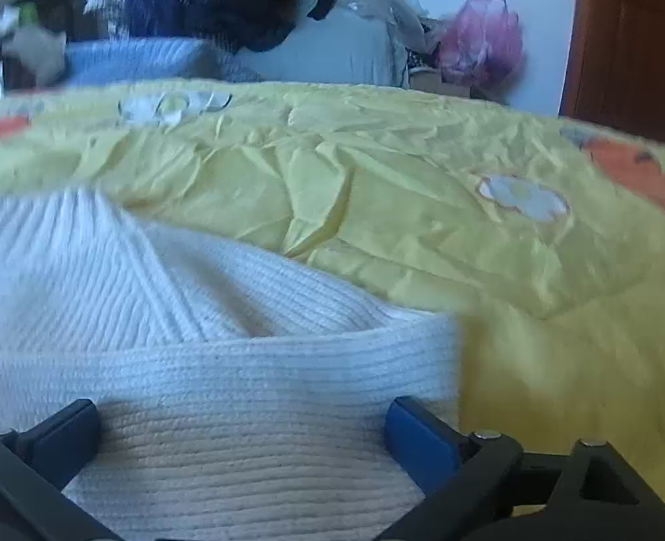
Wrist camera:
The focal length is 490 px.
Operator: Find the depth of the spot at (509,79).
Robot: ~168.3 centimeters
Operator: State how much farther from the camera the spot at (394,296) is than the spot at (314,495).
Robot: ~8.1 centimeters
Operator: Tell me the distance between the camera and the spot at (165,400).
Robot: ~13.3 centimeters
Operator: What depth would a depth sensor at the camera report for the spot at (68,277)?
Robot: ~19.1 centimeters
Operator: What distance separates the spot at (394,296) from the spot at (165,400)?
Robot: ~10.3 centimeters
